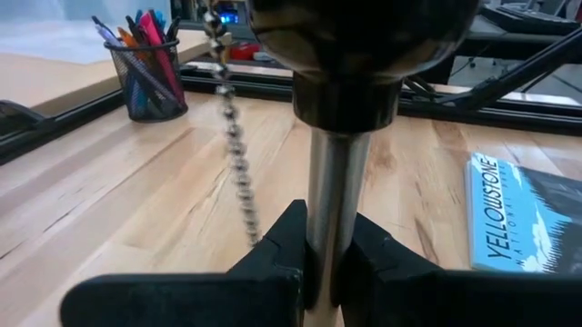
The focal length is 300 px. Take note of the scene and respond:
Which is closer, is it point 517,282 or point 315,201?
point 517,282

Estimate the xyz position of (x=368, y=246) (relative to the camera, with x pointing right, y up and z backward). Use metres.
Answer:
(0.018, -0.019, -0.070)

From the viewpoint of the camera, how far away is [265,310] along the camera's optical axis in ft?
0.117

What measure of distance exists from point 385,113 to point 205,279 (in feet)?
0.143

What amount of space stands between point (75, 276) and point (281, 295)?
232 mm

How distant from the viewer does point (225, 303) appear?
1.39 inches

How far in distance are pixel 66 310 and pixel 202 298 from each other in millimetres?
17

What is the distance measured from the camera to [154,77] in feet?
1.207

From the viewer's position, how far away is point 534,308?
0.036 m

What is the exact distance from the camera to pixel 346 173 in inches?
2.54

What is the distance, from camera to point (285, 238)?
0.073 metres

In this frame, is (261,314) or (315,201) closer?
(261,314)

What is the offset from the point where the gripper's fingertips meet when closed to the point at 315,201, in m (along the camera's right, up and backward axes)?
(-0.005, 0.011, 0.040)

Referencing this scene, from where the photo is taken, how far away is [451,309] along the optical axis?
37 mm

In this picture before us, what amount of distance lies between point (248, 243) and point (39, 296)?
142 mm

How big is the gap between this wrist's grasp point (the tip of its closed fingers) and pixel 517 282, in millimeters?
76

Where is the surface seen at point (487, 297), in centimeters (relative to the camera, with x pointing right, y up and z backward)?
(2.4, -1.6, -3.6)

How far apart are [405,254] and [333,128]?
3.4cm

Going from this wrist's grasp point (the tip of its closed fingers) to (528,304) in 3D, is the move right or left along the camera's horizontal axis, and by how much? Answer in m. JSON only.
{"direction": "right", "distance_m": 0.019}

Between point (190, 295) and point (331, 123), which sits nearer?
point (190, 295)

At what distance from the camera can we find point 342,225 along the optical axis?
6.9 centimetres

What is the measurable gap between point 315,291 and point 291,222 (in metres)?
0.019

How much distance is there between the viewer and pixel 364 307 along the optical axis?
66mm

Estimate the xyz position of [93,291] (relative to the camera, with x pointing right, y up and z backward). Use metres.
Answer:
(-0.024, -0.015, -0.035)
